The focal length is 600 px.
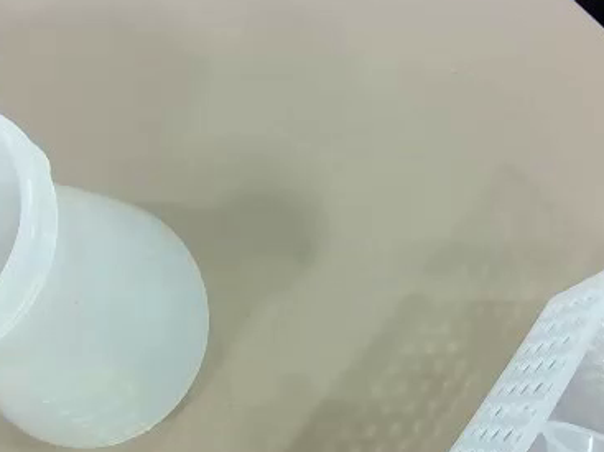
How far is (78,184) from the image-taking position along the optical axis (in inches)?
10.43

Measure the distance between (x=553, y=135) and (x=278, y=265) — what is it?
0.170 metres

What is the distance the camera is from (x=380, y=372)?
0.264 meters

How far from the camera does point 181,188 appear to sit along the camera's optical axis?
27.2 centimetres

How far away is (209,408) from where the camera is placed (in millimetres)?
249

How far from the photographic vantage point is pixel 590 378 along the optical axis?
278mm

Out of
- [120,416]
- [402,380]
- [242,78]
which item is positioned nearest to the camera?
[120,416]

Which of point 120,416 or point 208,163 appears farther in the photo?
point 208,163

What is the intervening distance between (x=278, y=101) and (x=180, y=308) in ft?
0.383

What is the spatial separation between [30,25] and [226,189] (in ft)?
0.465

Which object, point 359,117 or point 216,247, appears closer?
point 216,247

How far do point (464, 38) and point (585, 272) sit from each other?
0.144m

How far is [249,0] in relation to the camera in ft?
0.987

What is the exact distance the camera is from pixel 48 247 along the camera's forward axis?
0.324 feet

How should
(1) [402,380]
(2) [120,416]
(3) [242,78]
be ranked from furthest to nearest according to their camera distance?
(3) [242,78] > (1) [402,380] > (2) [120,416]

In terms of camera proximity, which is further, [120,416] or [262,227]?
[262,227]

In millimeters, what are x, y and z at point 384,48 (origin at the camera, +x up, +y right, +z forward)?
(95, 43, 305)

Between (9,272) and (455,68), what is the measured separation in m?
0.271

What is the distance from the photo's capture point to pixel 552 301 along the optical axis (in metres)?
0.277

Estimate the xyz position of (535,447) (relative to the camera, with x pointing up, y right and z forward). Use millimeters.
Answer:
(-109, 117, 266)

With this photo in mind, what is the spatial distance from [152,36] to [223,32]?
1.42 inches

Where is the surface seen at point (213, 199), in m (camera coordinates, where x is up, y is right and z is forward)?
(0.013, -0.041, 0.272)

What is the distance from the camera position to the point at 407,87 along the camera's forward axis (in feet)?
0.989
